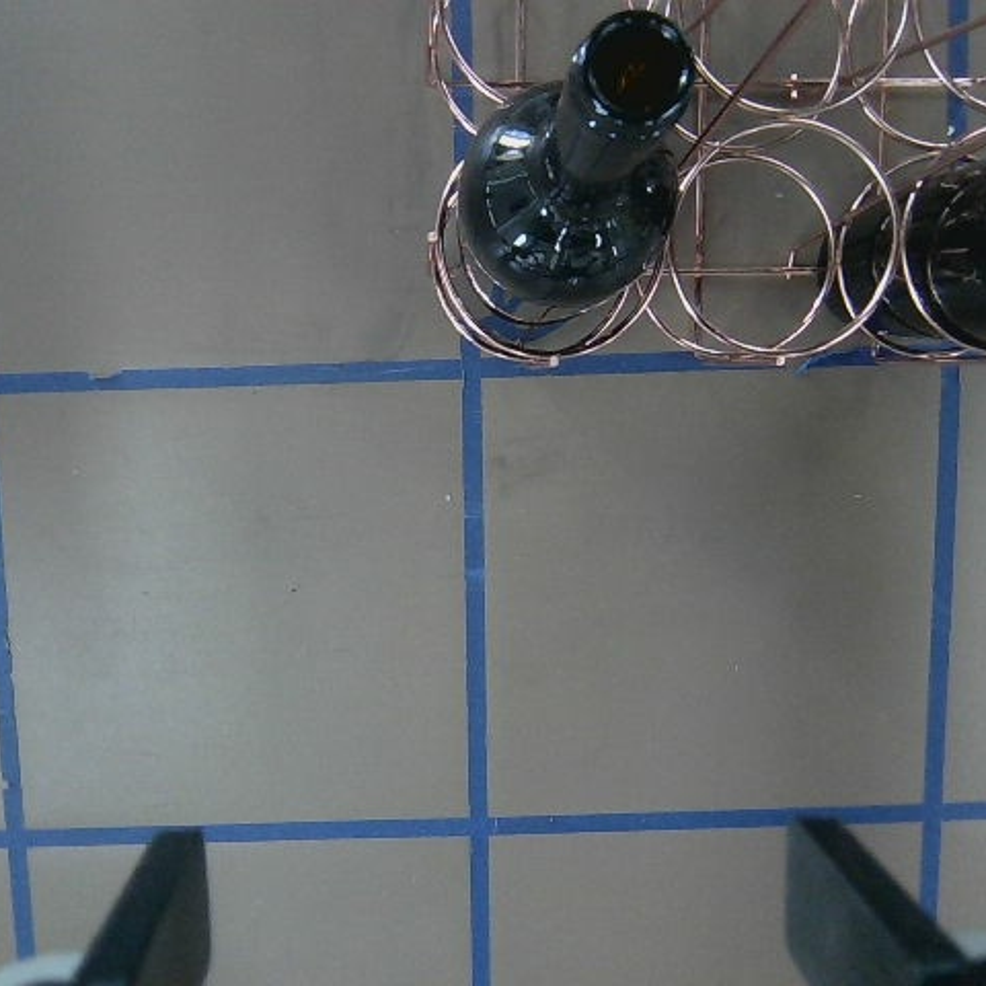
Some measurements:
From where this photo was taken, how far away is the basket near <744, 261>? Reply in plain English. Answer: The basket near <744, 261> sits 46.3 cm from the camera.
The basket near <744, 261> is the target. How far do I shift sideways and vertically to align? Reply in plain English. Answer: The alignment correction needed for the basket near <744, 261> in the end effector's frame is 14.5 cm right and 14.2 cm up.
